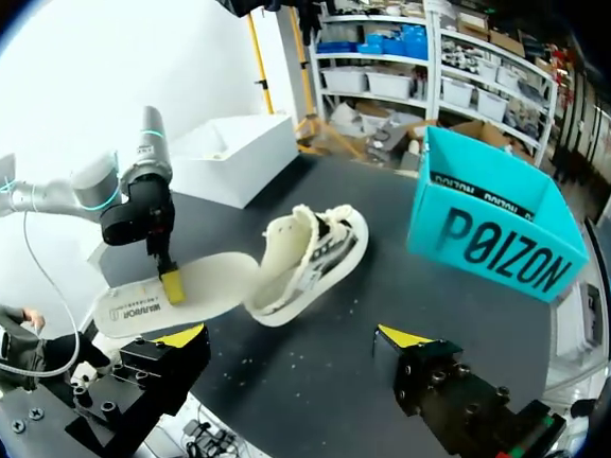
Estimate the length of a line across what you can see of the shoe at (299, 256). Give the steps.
Actual span ≈ 13.7 cm
Edge pixels: (271, 222), (326, 290)
Span in pixels = sqrt((326 - 271)^2 + (290 - 222)^2) = 87 px
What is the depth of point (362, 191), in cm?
51.5
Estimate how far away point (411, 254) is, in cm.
38.0
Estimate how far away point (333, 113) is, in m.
2.26
